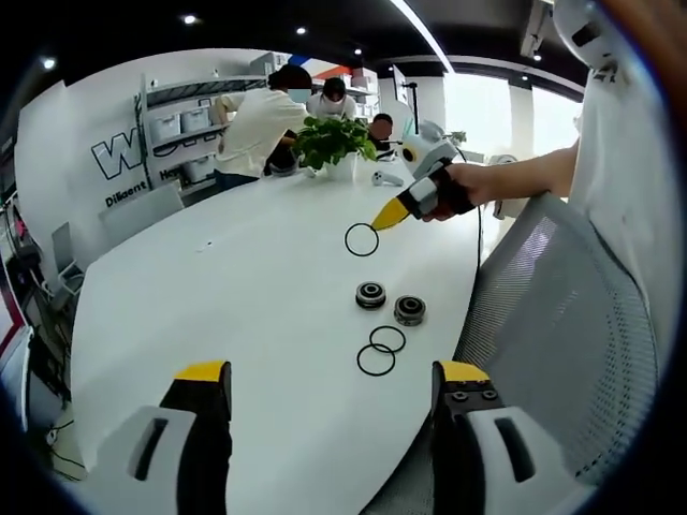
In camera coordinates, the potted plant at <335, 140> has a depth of 83 cm.
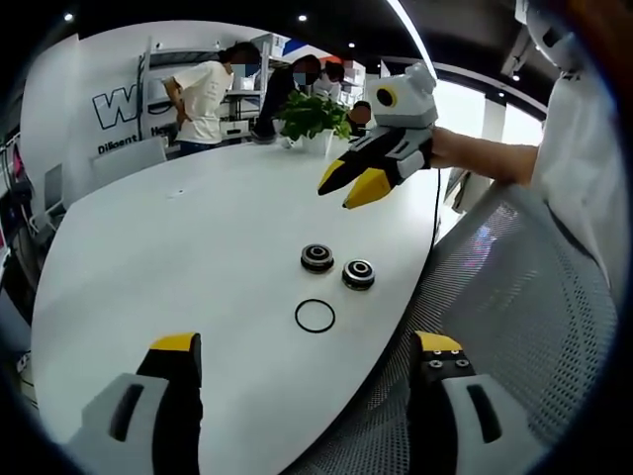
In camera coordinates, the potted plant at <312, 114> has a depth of 79 cm.
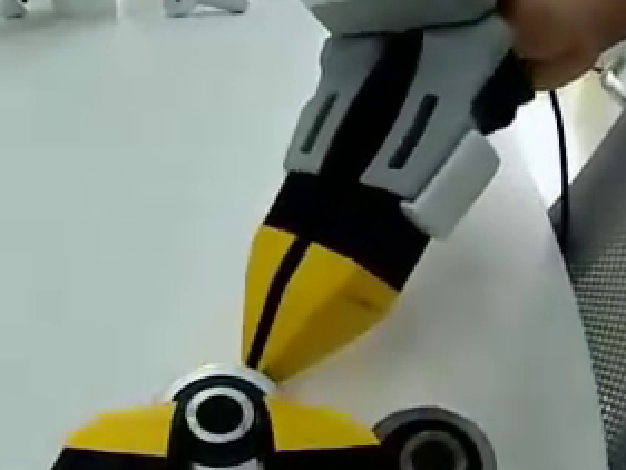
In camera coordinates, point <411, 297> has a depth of 20 cm.
